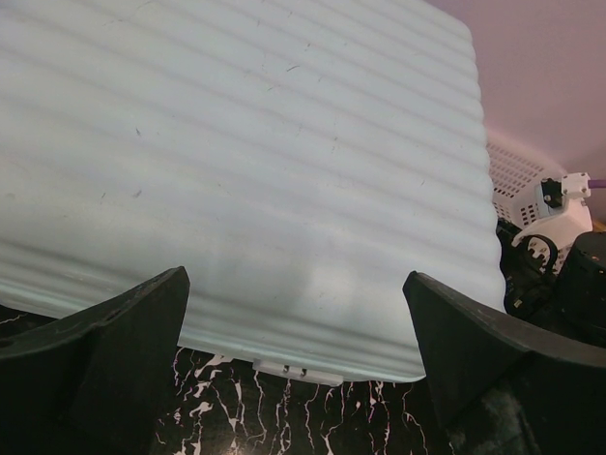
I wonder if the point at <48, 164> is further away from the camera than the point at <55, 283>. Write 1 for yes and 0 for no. 0
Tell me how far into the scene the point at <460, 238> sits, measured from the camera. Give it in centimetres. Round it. Roughly 28 cm
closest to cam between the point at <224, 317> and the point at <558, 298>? The point at <224, 317>
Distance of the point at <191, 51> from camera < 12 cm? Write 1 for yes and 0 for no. 0
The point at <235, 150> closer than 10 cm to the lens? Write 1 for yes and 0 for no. 0
